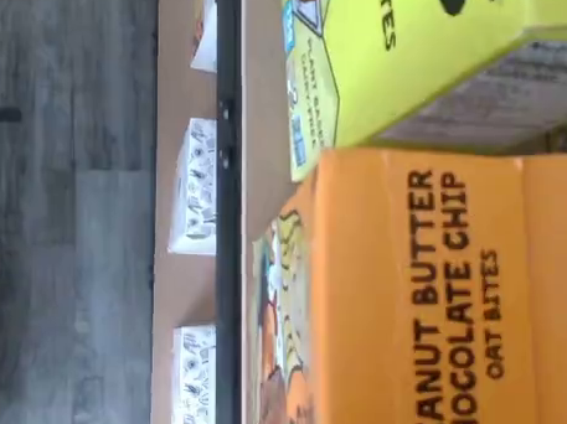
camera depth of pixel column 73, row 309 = 37.5 inches
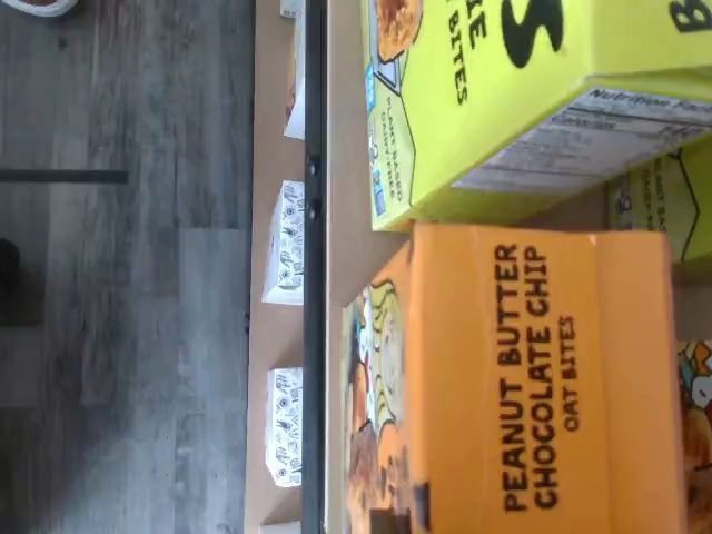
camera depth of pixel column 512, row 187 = 8.1 inches
